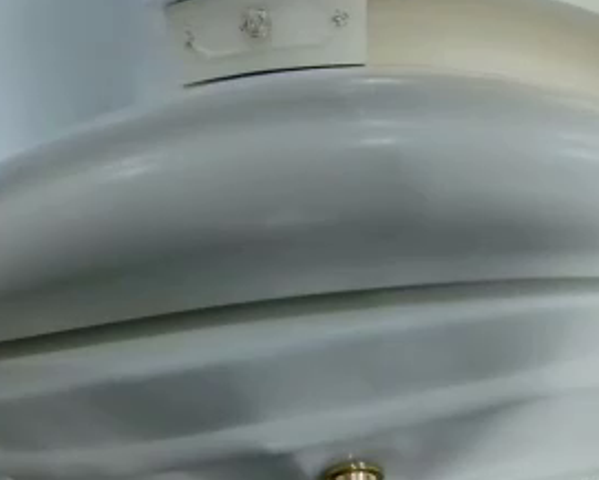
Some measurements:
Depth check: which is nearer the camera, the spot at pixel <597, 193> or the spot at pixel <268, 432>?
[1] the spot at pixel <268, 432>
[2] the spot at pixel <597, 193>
2

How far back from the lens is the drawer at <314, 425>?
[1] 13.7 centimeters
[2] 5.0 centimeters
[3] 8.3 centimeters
3

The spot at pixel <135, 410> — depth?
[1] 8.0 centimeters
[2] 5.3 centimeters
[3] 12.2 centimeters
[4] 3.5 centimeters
1

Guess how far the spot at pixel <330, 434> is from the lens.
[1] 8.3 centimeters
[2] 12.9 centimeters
1

